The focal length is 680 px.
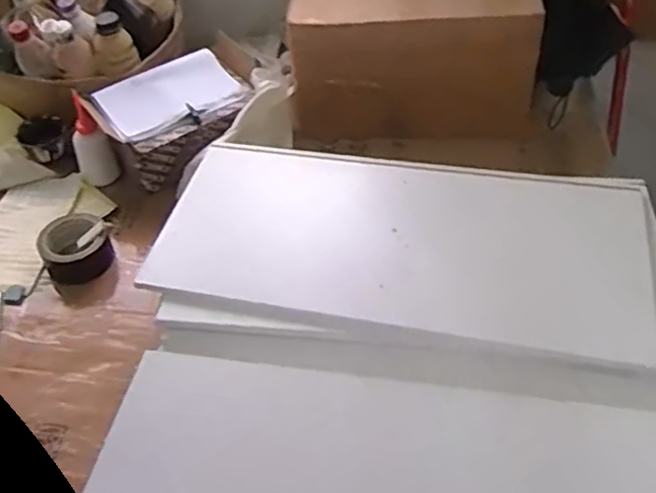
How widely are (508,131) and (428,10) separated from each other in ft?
0.746

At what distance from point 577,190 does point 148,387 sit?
0.585 m

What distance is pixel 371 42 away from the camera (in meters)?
1.007

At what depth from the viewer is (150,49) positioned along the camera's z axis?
1.091m

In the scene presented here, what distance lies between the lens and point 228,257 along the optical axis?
2.850 feet

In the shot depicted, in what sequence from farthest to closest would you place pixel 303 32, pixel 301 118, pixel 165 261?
pixel 301 118
pixel 303 32
pixel 165 261

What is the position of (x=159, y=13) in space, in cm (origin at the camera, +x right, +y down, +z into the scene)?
(-28.7, -39.5, 113.2)

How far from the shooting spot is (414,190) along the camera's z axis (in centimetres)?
90.7

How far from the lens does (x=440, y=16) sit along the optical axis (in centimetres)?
99.6

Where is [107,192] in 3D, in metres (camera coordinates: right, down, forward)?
(-0.350, -0.085, 1.065)

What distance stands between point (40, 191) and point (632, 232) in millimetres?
863

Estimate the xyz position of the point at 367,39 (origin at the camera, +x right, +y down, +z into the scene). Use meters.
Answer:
(0.058, -0.308, 1.004)

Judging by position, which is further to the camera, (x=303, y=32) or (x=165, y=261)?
(x=303, y=32)

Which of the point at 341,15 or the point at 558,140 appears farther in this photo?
the point at 558,140

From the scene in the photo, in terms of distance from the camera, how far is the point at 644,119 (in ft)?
4.251

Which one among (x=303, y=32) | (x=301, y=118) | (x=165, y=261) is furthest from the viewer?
(x=301, y=118)

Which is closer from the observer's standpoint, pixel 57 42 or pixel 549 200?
pixel 549 200

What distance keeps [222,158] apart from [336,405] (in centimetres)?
41.8

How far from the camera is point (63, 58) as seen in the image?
103.9 cm

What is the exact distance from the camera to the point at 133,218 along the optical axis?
40.87 inches

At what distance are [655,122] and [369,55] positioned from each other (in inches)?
24.33

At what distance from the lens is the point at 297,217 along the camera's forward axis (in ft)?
2.927

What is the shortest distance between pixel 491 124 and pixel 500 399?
518mm
